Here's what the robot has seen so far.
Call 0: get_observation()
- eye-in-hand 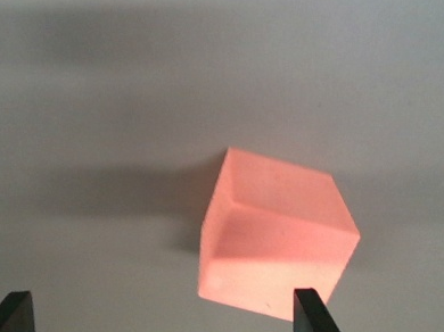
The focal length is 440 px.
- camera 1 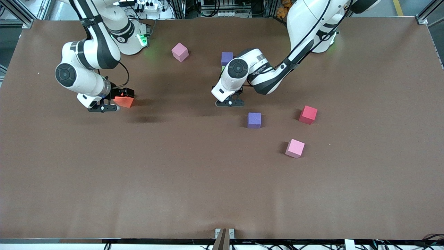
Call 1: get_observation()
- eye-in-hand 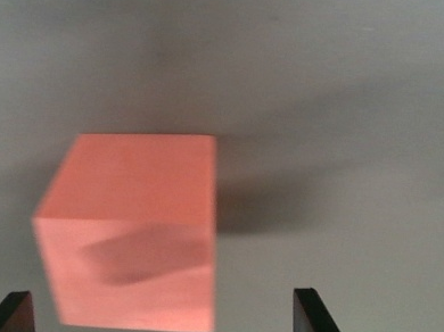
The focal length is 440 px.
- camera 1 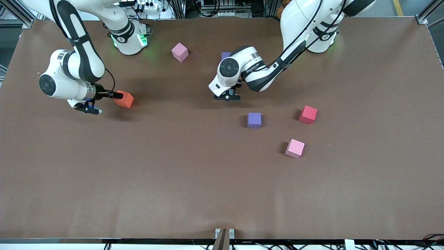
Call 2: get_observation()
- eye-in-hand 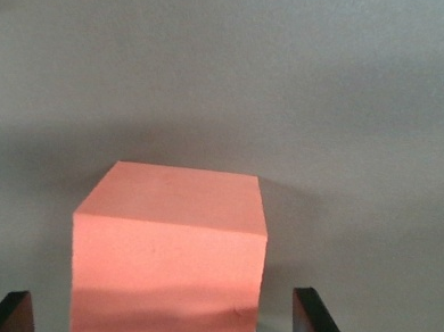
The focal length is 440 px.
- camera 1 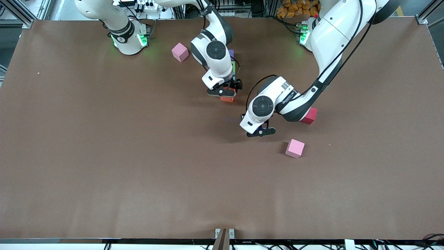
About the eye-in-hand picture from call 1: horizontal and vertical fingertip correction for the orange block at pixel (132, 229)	1.1 cm to the left, 2.7 cm up.
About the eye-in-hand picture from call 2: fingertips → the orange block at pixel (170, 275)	4.0 cm.
